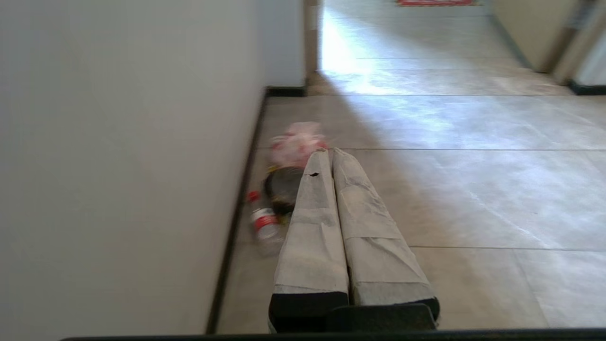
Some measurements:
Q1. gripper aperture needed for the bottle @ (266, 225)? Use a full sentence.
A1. The span of the bottle @ (266, 225) from edge to edge is 69 millimeters.

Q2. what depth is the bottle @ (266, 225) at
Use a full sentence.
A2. The z-distance from the camera to the bottle @ (266, 225) is 853 millimeters.

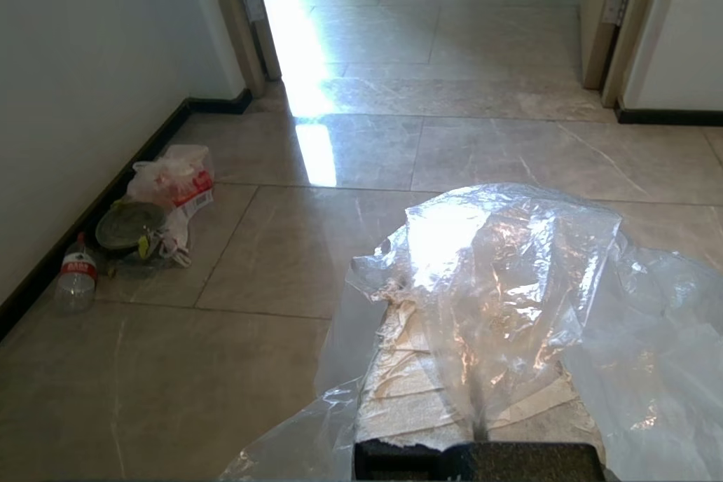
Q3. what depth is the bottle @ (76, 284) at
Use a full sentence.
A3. The z-distance from the camera to the bottle @ (76, 284) is 947 millimeters.

